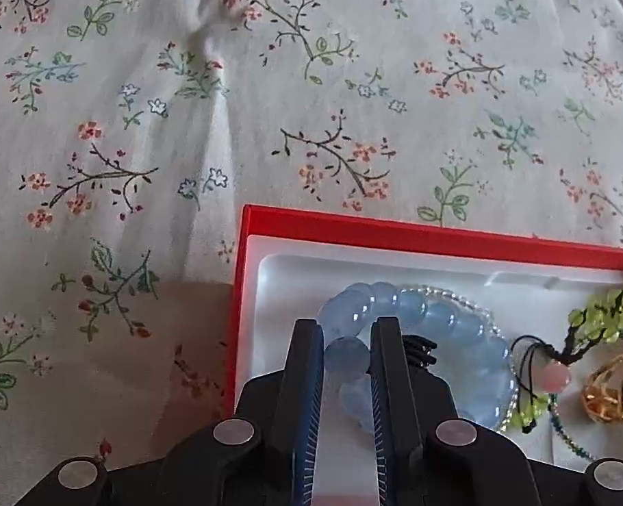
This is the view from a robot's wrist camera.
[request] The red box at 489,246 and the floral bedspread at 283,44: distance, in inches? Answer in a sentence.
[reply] In the real scene, the red box at 489,246 and the floral bedspread at 283,44 are separated by 6.2 inches, point to point.
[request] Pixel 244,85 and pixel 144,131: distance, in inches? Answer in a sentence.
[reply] In the real scene, pixel 244,85 and pixel 144,131 are separated by 2.3 inches, point to point.
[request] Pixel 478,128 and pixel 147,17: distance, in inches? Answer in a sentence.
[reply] In the real scene, pixel 478,128 and pixel 147,17 are separated by 7.6 inches, point to point.
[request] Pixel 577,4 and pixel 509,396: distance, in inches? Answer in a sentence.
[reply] In the real scene, pixel 577,4 and pixel 509,396 are separated by 12.0 inches, point to point.
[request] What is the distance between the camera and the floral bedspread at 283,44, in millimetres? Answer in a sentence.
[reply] In camera coordinates, the floral bedspread at 283,44 has a depth of 250 millimetres.
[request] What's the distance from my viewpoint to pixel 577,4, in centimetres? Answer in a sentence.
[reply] Pixel 577,4 appears at a camera distance of 30.3 centimetres.
